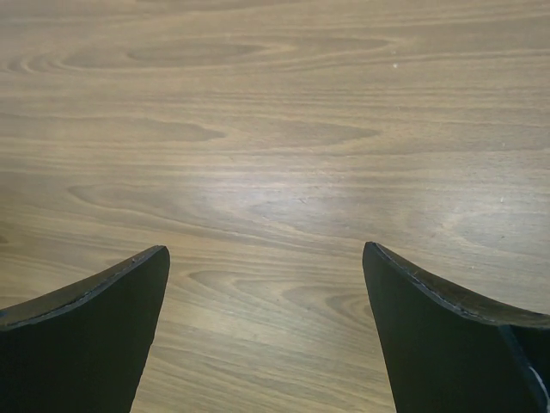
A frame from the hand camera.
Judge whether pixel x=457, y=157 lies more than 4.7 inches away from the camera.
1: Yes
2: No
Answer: 1
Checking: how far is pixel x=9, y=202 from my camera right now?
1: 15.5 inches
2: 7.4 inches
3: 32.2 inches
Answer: 1
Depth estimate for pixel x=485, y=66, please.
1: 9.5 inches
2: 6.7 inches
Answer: 1
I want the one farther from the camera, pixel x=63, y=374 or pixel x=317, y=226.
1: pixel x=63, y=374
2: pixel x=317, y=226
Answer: 2
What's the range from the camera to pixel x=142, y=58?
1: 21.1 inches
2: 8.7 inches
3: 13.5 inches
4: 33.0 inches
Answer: 3
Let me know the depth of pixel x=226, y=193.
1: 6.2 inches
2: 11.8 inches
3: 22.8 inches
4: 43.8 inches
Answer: 2
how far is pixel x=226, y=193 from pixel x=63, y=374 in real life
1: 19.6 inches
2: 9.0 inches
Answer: 2
